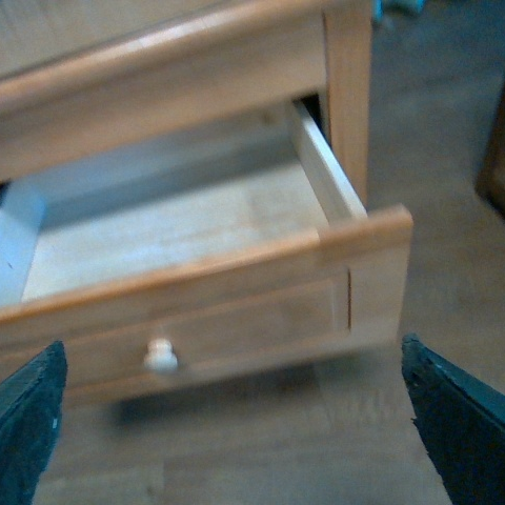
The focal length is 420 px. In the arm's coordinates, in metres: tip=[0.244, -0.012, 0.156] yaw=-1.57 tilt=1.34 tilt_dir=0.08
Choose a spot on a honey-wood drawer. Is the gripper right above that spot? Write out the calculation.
Honey-wood drawer: pixel (255, 314)
Going straight down, the gripper lands: below the picture
Error right in the picture ~ -0.011 m
Error up in the picture ~ 0.133 m
Picture right, in the arm's axes = (cos(yaw), sin(yaw)) = (cos(-1.57), sin(-1.57)) = (0.001, -1.000)
Picture up, in the arm's axes = (-sin(yaw), cos(yaw)) = (1.000, 0.001)
Move = error right * picture right + error up * picture up = -0.011 * (0.001, -1.000) + 0.133 * (1.000, 0.001) = (0.133, 0.011) m
Target = tip + move = (0.244, -0.012) + (0.133, 0.011) = (0.377, -0.001) m
Distance to move = sqrt(0.133**2 + 0.011**2) = 0.133 m
Lined up (within 0.02 m)? 0.133 >= 0.02, so no
